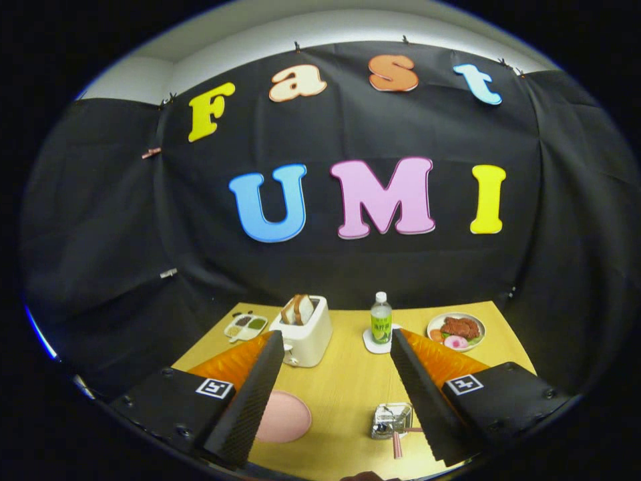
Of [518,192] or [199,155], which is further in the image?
[199,155]

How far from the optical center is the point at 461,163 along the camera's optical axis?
623mm

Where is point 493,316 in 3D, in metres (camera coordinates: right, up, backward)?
(0.637, -0.318, -0.575)

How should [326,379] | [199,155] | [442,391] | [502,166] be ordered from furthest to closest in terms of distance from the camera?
[199,155] > [502,166] > [326,379] > [442,391]

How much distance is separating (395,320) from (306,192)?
0.625 meters

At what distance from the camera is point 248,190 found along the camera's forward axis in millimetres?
821

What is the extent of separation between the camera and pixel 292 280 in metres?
0.914

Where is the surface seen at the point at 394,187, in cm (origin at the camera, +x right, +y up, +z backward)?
(25.2, 21.4, -70.9)

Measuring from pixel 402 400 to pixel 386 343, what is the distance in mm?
236

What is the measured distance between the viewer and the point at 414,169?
67.2 cm

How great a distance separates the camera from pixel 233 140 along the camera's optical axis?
76.7 cm

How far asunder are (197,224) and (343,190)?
27.67 inches

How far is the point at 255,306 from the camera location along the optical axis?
0.986 m

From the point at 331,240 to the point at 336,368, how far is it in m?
0.513

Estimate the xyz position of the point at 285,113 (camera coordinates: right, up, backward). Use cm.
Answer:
(-14.4, 55.0, -69.4)

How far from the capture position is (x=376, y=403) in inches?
14.44

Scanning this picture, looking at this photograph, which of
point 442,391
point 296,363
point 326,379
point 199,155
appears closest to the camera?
point 442,391

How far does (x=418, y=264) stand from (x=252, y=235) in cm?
68.0

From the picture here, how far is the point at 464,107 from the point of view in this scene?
0.540 metres

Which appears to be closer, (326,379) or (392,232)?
(326,379)

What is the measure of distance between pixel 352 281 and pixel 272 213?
443 mm

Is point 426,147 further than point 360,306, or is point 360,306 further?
point 360,306

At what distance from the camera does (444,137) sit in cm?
60.8
